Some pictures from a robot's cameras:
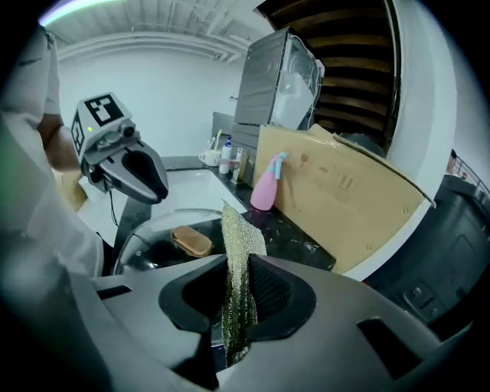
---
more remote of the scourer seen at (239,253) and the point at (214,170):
the point at (214,170)
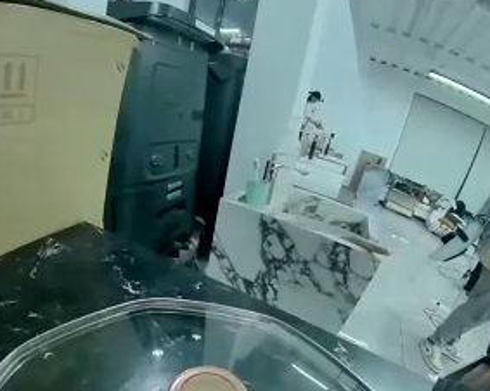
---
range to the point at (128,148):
81.5 centimeters
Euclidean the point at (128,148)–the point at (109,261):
62.2 centimeters
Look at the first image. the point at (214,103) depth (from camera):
187.1 centimeters
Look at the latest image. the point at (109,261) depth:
27.6 centimeters
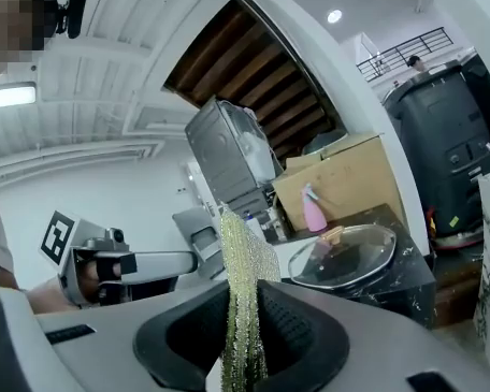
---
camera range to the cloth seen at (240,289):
8.9 centimeters
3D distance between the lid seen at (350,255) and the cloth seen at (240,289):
40.7 centimeters
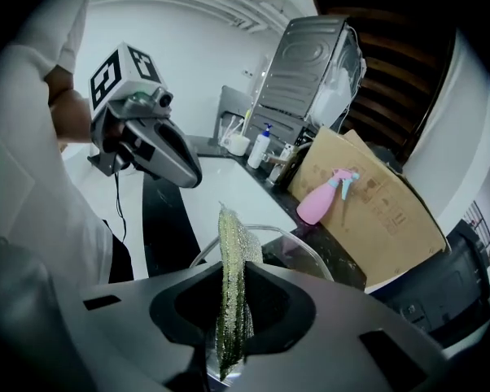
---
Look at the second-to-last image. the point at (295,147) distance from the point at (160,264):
293.1 centimeters
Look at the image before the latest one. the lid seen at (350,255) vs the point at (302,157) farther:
the point at (302,157)
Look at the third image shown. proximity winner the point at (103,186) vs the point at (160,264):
the point at (160,264)
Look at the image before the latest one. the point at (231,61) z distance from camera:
147.6 centimeters
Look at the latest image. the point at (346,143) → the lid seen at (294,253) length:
34.3 centimeters
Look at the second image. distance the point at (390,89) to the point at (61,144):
606.3 centimeters
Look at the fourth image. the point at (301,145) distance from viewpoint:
73.2 centimeters
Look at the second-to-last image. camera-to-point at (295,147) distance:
274.7 centimeters
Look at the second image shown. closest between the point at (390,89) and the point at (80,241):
the point at (80,241)
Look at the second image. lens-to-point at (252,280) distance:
76.5 centimeters
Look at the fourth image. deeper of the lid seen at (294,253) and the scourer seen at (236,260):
the lid
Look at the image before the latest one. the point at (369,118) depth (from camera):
65.8 centimeters
